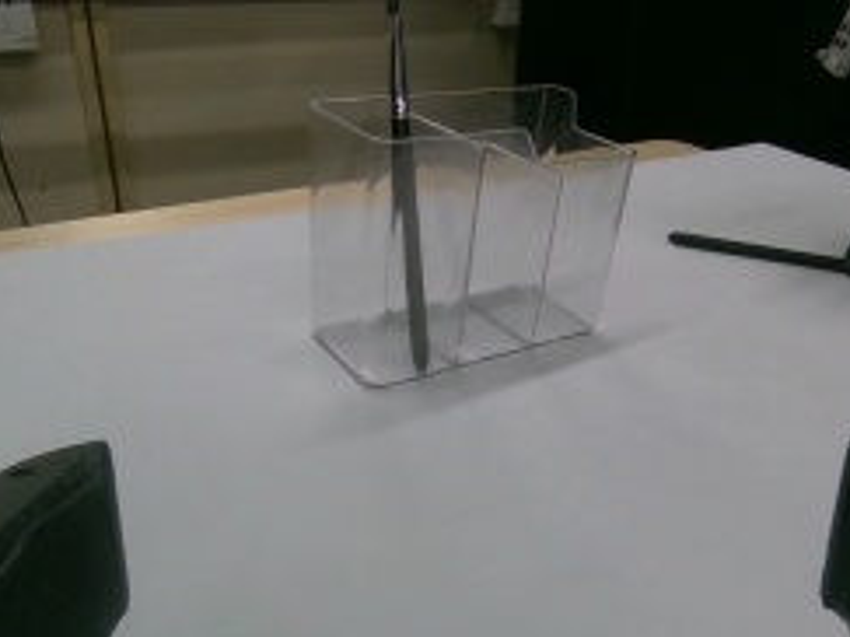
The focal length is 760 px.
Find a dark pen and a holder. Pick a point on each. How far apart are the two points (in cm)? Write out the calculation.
Dark pen: at (407, 190), depth ≈ 26.6 cm
Holder: at (519, 176), depth ≈ 28.9 cm
Gap across the image ≈ 4.5 cm
Depth gap = 28.9 - 26.6 = 2.3 cm
Distance = √(gap across the image² + depth gap²) = √(4.5² + 2.3²) = 5.1 cm
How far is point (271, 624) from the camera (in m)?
0.212
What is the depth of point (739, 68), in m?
1.246
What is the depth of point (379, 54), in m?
1.617
